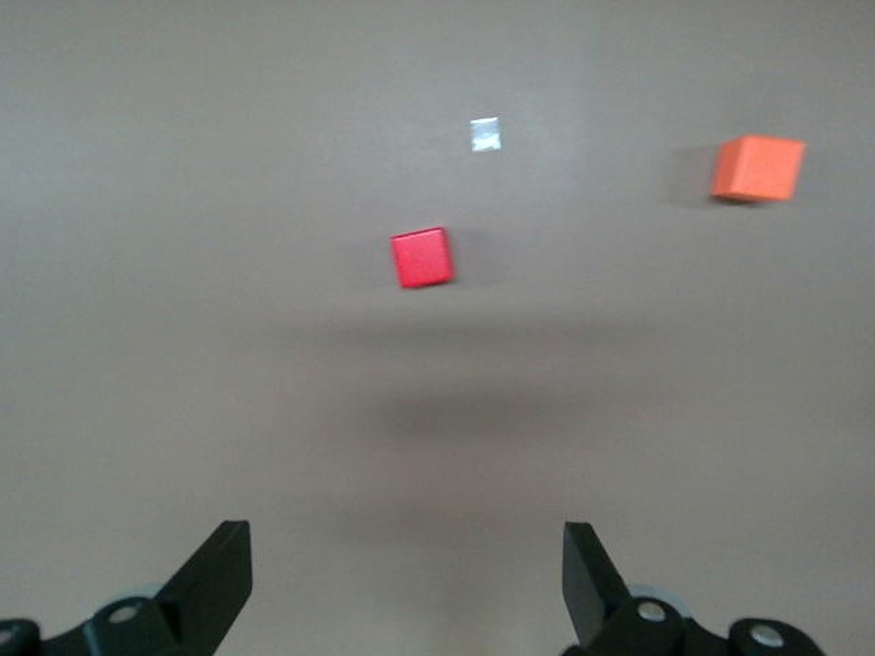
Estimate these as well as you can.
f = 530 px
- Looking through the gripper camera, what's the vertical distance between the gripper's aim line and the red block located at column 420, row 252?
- Relative to where the jaws point in the wrist view, the red block located at column 420, row 252 is 0.108 meters up.
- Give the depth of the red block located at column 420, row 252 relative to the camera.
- The distance from the camera to the red block located at column 420, row 252 is 0.489 meters.
